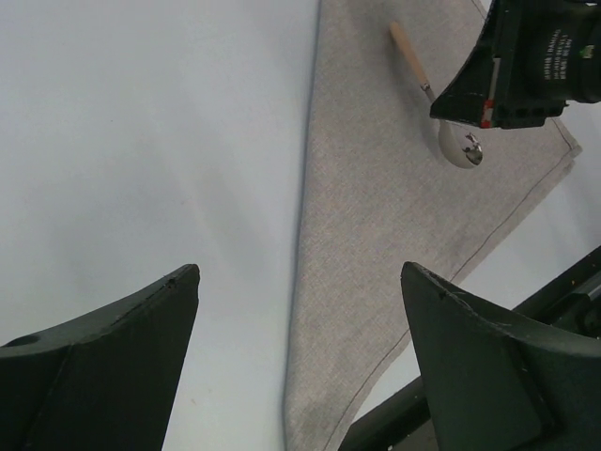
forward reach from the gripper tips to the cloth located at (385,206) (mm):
157
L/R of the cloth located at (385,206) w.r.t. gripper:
right
